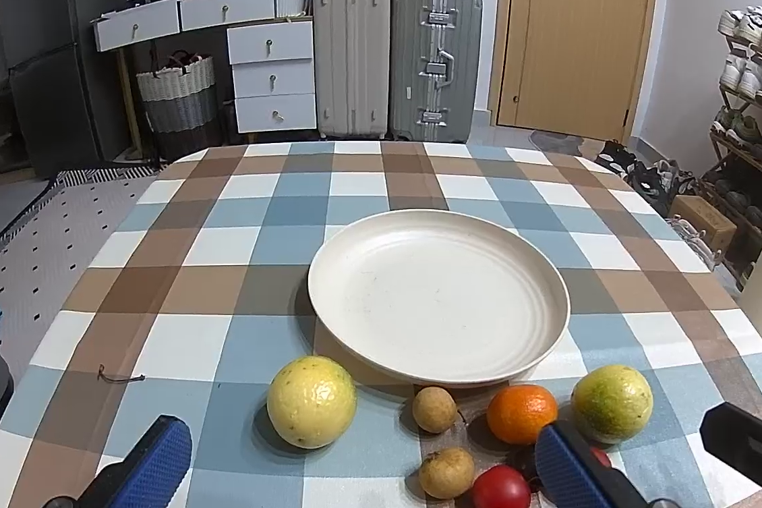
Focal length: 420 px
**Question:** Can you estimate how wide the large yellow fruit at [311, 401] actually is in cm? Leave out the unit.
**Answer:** 5.0

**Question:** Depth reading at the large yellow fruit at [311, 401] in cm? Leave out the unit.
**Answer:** 20.3

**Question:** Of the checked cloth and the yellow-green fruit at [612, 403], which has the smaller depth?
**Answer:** yellow-green fruit

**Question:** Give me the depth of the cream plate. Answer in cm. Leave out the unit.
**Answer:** 30.4

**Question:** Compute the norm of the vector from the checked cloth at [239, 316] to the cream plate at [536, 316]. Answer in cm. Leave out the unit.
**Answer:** 23.0

